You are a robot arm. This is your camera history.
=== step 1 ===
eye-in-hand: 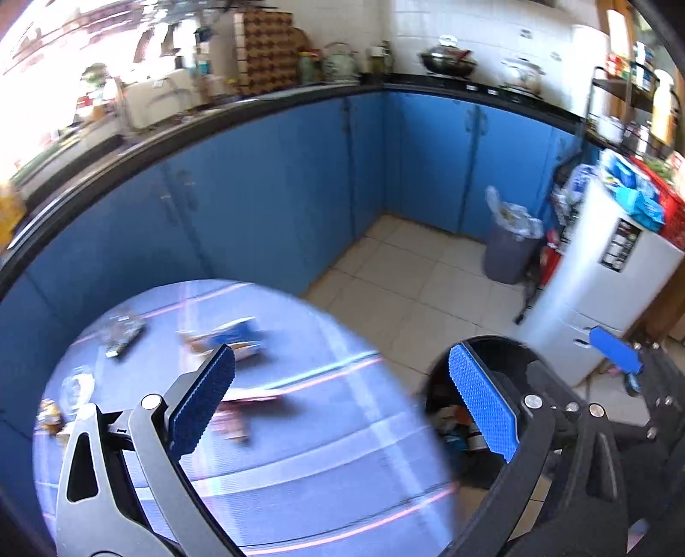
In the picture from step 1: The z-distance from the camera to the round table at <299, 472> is 17.5 centimeters.
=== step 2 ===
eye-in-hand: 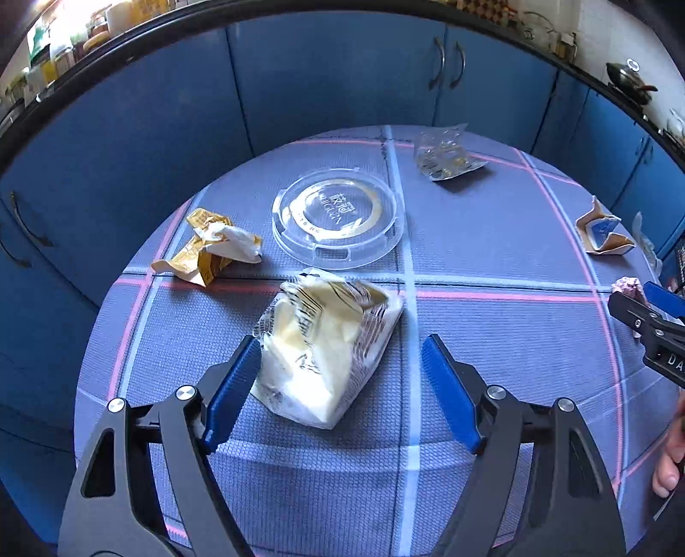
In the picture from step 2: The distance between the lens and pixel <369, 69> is 30.6 centimeters.
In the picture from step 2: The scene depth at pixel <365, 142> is 23.1 centimeters.
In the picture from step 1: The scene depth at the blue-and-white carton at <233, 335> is 25.9 centimeters.
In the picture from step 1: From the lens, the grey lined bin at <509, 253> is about 98.6 centimeters away.
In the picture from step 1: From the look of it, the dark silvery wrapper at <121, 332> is 26.7 centimeters from the camera.
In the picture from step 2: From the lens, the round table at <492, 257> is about 15.4 centimeters away.
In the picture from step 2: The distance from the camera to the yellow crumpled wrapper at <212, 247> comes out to 11.3 centimeters.
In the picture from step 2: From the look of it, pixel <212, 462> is 9.1 centimeters from the camera.
